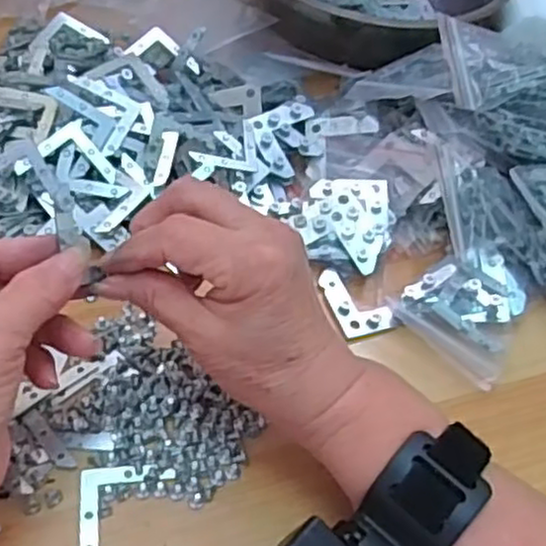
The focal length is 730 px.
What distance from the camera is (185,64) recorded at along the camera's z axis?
1.572ft

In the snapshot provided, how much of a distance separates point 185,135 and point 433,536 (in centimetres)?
26.6

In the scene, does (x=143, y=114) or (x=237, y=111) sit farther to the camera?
(x=237, y=111)

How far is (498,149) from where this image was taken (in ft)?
1.45

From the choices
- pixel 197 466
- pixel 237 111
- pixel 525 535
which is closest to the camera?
pixel 525 535

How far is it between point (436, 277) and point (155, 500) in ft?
0.63

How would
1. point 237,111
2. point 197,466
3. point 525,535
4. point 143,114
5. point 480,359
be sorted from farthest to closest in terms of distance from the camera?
point 237,111 > point 143,114 > point 480,359 > point 197,466 > point 525,535

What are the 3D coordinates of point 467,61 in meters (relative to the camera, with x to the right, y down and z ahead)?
(0.114, -0.124, 0.426)

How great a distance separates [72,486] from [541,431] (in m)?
0.23

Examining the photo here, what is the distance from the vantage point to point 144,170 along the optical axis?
416 millimetres

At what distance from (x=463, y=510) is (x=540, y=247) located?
0.20 metres

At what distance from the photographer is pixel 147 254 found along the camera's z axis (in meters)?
0.29

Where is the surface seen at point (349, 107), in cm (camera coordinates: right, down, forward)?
(5.0, -10.8, 47.1)

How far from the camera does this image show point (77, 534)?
0.31m

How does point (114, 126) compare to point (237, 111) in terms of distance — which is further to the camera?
point (237, 111)

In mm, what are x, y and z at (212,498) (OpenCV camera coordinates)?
(-27, 100, 328)

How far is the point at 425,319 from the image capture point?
0.40m

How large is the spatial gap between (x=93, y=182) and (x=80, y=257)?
0.12 meters

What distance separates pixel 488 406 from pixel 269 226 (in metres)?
0.17

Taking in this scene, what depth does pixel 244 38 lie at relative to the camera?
50.5 centimetres

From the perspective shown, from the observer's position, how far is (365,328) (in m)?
0.40

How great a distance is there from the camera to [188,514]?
0.32 metres

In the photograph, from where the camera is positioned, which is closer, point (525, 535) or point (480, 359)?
point (525, 535)
